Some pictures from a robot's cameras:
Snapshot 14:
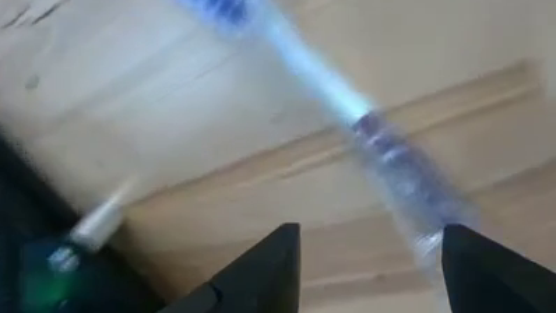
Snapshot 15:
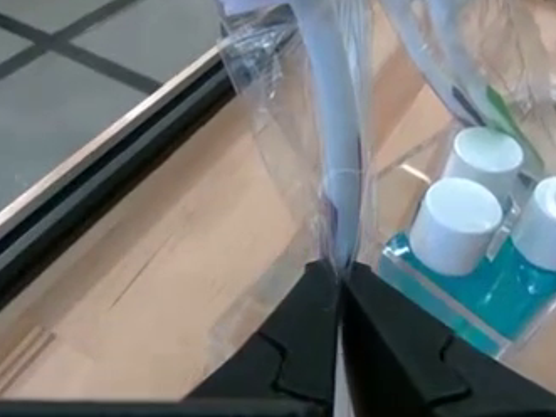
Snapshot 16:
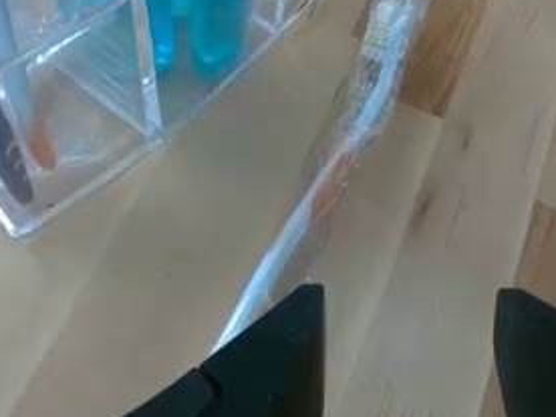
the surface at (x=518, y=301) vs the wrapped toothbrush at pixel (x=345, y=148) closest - The surface at (x=518, y=301).
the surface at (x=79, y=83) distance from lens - 25 centimeters.
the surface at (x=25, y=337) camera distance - 21 centimeters.
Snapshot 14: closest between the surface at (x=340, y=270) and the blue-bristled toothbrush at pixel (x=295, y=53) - The blue-bristled toothbrush at pixel (x=295, y=53).
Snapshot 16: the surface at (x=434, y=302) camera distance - 23 centimeters.
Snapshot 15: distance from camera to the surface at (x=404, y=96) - 36 centimeters.
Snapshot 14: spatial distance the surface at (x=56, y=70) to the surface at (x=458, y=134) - 13 centimeters.
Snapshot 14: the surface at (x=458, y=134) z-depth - 12 centimeters.
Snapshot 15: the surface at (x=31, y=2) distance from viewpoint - 214 centimeters.
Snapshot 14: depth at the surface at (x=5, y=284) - 18 centimeters.
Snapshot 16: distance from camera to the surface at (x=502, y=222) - 24 centimeters.
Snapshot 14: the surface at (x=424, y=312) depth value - 16 centimeters.
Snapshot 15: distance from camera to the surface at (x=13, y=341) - 22 centimeters.
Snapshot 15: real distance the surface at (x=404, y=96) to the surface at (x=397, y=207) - 10 centimeters.
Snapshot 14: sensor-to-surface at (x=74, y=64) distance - 15 centimeters.
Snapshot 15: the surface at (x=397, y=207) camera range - 29 centimeters.
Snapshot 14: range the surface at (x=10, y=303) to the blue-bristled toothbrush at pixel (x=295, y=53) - 14 centimeters.
